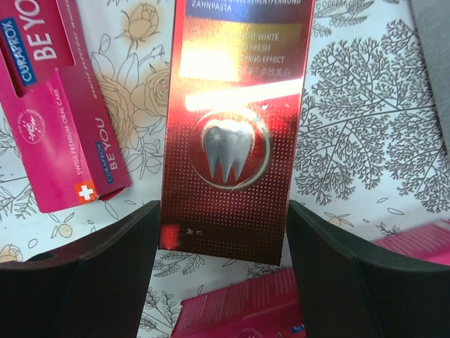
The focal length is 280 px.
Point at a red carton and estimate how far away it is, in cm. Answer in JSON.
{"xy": [240, 52], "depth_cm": 11.2}
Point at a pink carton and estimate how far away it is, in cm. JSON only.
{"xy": [50, 96], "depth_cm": 12.6}
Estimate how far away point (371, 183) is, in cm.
15.0
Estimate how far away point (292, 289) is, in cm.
14.3
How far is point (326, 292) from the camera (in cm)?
8.9
